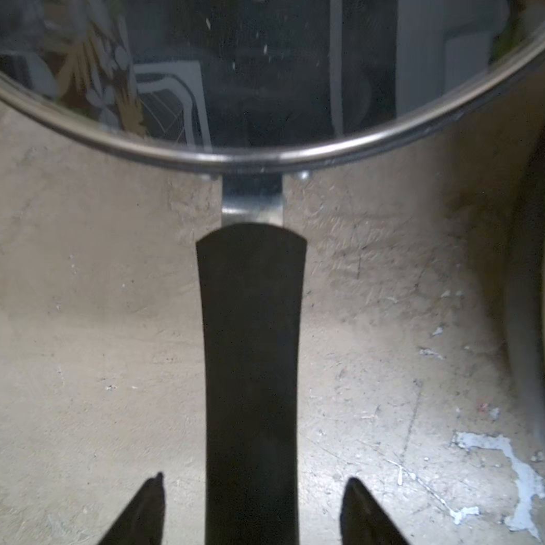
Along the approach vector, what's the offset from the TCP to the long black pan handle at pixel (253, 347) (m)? 0.026 m.
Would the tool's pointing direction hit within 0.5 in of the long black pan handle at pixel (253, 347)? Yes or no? No.
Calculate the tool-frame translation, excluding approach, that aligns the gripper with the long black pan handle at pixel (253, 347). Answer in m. 0.001 m left, 0.029 m up.
